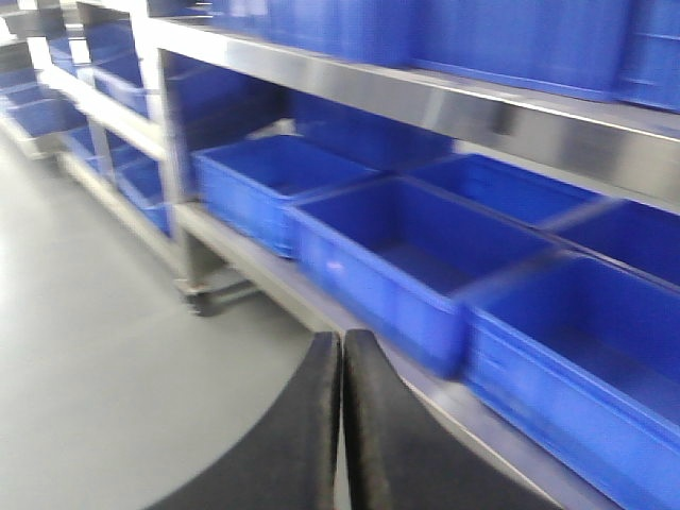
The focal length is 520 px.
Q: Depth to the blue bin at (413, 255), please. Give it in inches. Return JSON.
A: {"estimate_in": 50.4}
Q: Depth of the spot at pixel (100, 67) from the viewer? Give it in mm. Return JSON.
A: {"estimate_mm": 1865}
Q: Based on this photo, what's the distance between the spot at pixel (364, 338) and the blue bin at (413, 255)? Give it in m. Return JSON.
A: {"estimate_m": 1.182}
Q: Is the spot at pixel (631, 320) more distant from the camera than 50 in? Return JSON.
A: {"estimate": false}
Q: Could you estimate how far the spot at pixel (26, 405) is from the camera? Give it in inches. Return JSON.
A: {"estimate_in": 53.9}
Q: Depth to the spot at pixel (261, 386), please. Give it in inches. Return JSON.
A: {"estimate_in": 56.5}
